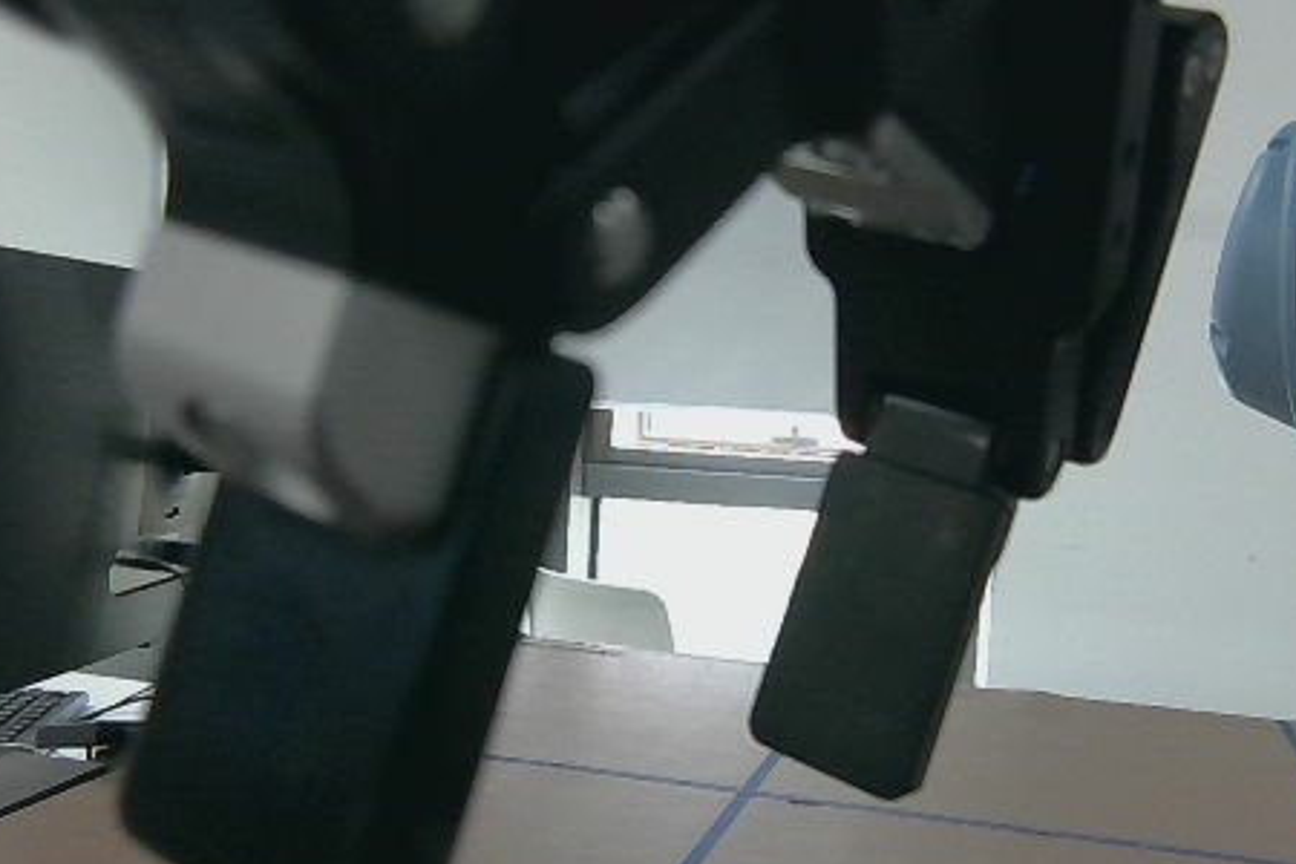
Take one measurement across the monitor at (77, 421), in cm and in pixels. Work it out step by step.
Real size ≈ 30.9 cm
Endpoints: (52, 672), (94, 263)
Size in pixels = sqrt((94 - 52)^2 + (672 - 263)^2) = 411 px
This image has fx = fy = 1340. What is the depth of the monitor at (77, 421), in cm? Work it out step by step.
Depth = focal length * real size / size in pixels = 1340 * 30.9 / 411 = 100.7 cm
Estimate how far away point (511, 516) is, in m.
0.099
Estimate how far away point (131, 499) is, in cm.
109.4
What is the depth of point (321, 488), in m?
0.090
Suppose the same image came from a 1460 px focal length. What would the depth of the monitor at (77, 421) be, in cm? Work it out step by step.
Depth = focal length * real size / size in pixels = 1460 * 30.9 / 411 = 109.8 cm
